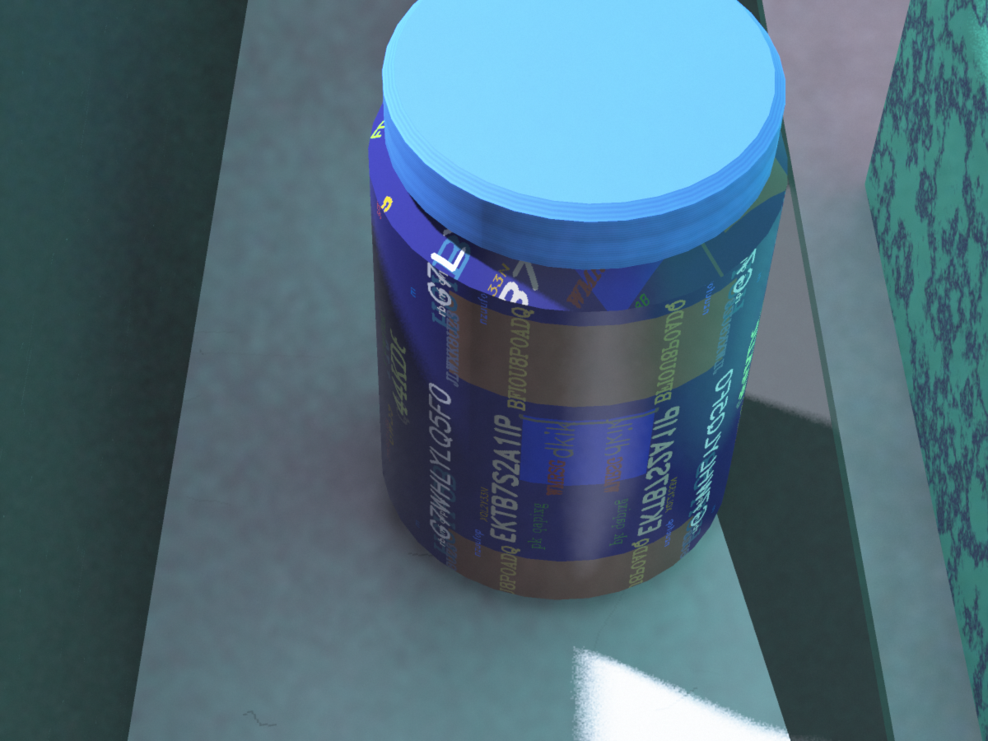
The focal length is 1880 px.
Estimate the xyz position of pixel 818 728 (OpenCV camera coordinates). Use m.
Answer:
(0.063, 0.069, 0.361)

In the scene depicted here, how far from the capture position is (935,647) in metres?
1.275

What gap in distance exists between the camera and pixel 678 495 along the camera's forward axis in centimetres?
35.4

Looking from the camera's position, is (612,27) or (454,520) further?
(454,520)

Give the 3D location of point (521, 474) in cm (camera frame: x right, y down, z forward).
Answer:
(0.5, 1.9, 33.9)

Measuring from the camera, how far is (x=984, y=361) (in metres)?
1.220

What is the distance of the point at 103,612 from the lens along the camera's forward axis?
329 millimetres

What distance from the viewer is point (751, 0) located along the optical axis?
0.496 meters

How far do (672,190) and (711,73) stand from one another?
0.028 m

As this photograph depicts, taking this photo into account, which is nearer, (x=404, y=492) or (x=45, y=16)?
(x=45, y=16)

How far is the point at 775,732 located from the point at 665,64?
0.132 meters

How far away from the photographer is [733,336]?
0.326 meters

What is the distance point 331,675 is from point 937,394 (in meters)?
1.030

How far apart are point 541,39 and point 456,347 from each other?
0.054 metres

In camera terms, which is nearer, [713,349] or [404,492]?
[713,349]

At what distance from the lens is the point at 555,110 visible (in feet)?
0.992

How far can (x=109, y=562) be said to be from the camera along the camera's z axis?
0.333 meters
